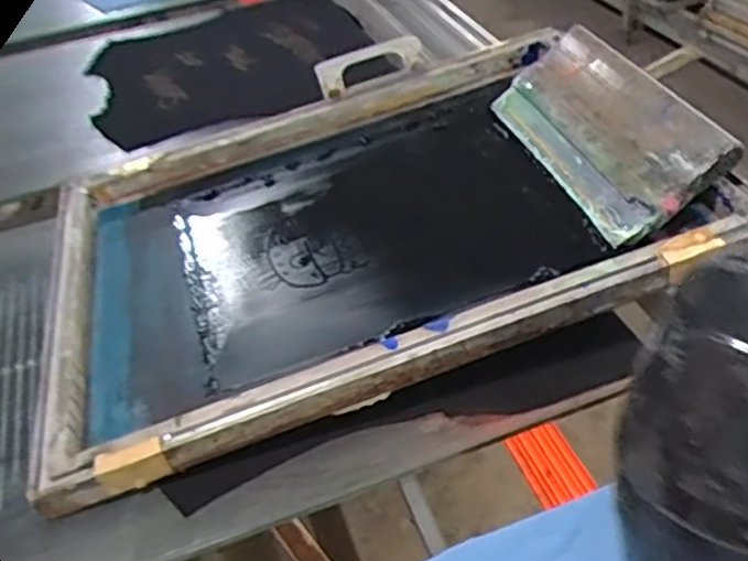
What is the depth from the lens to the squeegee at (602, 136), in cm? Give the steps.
Edge pixels: (549, 48), (687, 204)
True span parallel to the image plane ≈ 18.4 cm
Span in pixels = √((687 - 549)² + (204 - 48)²) = 208 px
Focal length ≈ 750 px
Distance = focal length × true span / span in pixels = 750 × 18.4 / 208 = 66.3 cm
